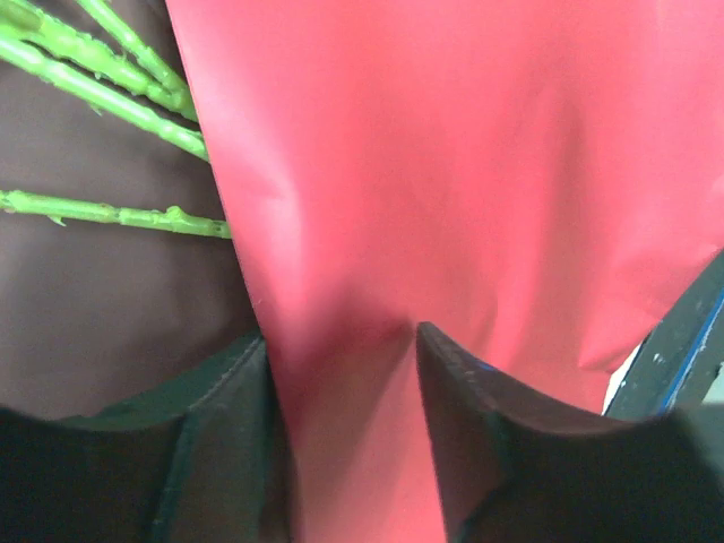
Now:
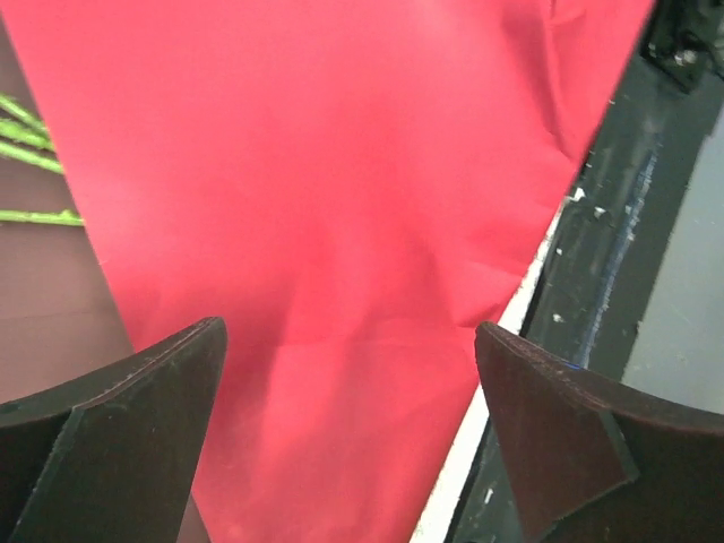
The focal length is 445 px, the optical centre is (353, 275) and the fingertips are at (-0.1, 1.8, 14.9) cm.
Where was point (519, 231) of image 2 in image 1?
[676, 268]
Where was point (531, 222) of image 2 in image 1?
[690, 260]
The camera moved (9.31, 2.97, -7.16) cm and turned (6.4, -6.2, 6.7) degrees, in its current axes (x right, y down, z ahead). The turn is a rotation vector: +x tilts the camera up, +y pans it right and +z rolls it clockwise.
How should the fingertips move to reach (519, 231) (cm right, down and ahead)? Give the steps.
Match in image 1: (676, 268)
Lens distortion: small
With the camera's turn undone = (676, 268) rotated by (-6.4, 6.2, -6.7) degrees = (756, 275)
Disparity in x = 756 − 519 = 237 px
Pixels from centre = 756 − 353 = 403 px
Depth = (focal length × move right − pixels from centre × move ahead) ÷ disparity = (445 × 9.31 − 403 × (-7.16)) ÷ 237 = (4142.95 − (-2885.48)) ÷ 237 = 7028.43 ÷ 237 = 29.7 cm
Right of the camera = (x − centre x) × depth ÷ focal length = (519 − 353) × 29.7 ÷ 445 = 11.1 cm
Down from the camera = (y − centre y) × depth ÷ focal length = (231 − 275) × 29.7 ÷ 445 = -2.9 cm
Offset = (right, down, depth) − fingertips = (11.1, -2.9, 29.7) − (-0.1, 1.8, 14.9) = (11.2, -4.7, 14.8) cm
Would closing now pinch that exact spot? no
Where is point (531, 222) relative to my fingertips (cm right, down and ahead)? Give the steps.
Match in image 1: (690, 260)
Lens distortion: small
With the camera's turn undone = (690, 260) rotated by (-6.4, 6.2, -6.7) degrees = (770, 265)
Disparity in x = 770 − 531 = 239 px
Pixels from centre = 770 − 353 = 417 px
Depth = (focal length × move right − pixels from centre × move ahead) ÷ disparity = (445 × 9.31 − 417 × (-7.16)) ÷ 239 = (4142.95 − (-2985.72)) ÷ 239 = 7128.67 ÷ 239 = 29.8 cm
Right of the camera = (x − centre x) × depth ÷ focal length = (531 − 353) × 29.8 ÷ 445 = 11.9 cm
Down from the camera = (y − centre y) × depth ÷ focal length = (222 − 275) × 29.8 ÷ 445 = -3.5 cm
Offset = (right, down, depth) − fingertips = (11.9, -3.5, 29.8) − (-0.1, 1.8, 14.9) = (12.0, -5.3, 14.9) cm
Would closing now pinch that exact spot? no
